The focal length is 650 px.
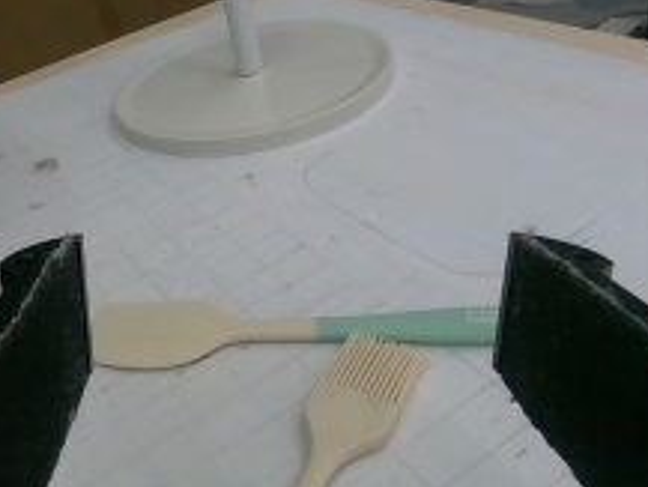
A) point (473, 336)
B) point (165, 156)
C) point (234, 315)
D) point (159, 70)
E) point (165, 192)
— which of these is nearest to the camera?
point (473, 336)

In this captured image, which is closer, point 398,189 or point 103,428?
point 103,428

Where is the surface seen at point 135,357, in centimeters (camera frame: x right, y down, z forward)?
(-8.1, 4.9, 27.1)

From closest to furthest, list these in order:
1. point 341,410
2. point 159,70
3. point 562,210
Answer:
point 341,410
point 562,210
point 159,70

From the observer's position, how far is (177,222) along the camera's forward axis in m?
0.353

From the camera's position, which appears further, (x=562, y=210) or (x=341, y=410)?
(x=562, y=210)

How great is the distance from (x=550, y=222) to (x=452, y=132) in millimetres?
99

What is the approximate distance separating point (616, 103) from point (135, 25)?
1.839 metres

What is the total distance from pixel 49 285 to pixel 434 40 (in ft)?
1.538

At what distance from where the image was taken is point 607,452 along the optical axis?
84 mm

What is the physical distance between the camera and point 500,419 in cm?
23.1

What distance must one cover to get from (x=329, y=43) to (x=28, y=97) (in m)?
0.267

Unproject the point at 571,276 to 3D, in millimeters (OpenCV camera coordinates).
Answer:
(32, 4, 91)

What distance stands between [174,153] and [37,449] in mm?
351

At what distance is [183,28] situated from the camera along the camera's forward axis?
0.632 meters

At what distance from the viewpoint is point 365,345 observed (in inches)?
10.06

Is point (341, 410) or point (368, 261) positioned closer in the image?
point (341, 410)

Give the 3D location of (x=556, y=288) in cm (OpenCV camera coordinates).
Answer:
(3.1, 0.6, 9.4)

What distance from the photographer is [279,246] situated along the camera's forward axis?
12.77 inches

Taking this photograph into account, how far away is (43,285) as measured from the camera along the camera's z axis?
0.283ft

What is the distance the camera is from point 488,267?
0.295 m

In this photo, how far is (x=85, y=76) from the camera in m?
0.562
